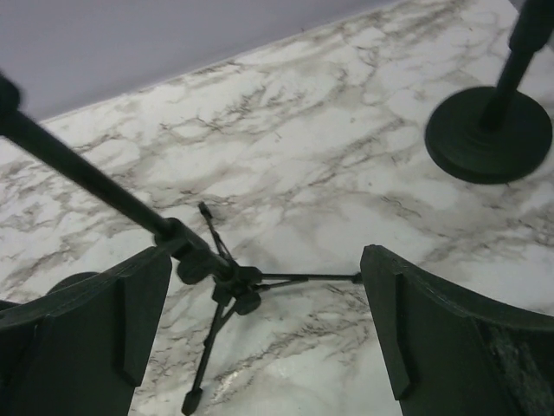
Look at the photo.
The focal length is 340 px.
Pulling the clip stand at pixel (489, 133) to centre it in the picture: is the trailing edge its right or left side?
right

Does the left half of the photo contain less or more of the clip stand at pixel (489, 133) than the right half?
less

